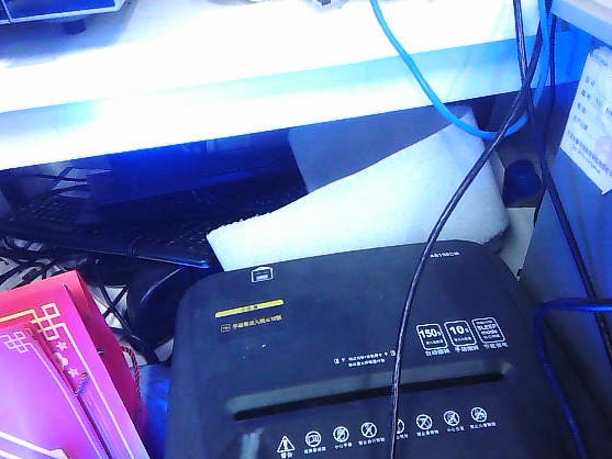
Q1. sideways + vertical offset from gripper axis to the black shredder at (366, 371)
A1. right 65 millimetres, down 243 millimetres

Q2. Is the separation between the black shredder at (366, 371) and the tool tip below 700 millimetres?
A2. yes

